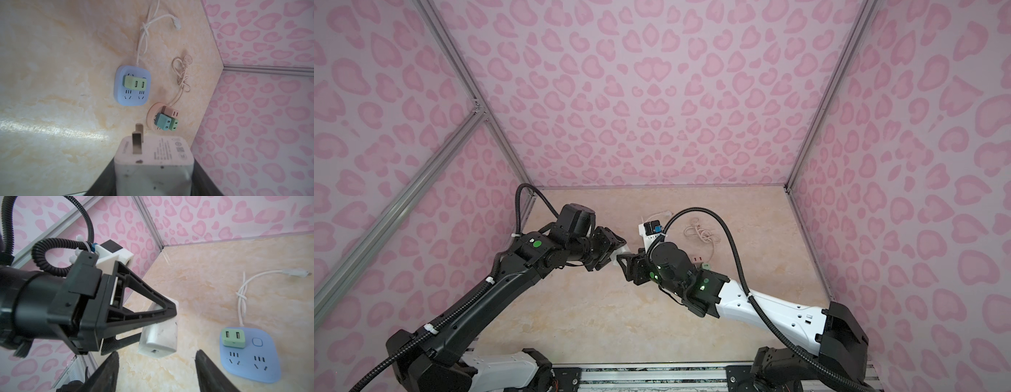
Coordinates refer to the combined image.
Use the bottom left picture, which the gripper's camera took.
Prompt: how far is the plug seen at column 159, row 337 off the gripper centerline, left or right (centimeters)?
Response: Right: 0.5 cm

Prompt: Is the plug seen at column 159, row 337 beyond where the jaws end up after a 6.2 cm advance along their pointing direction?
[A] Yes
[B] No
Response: B

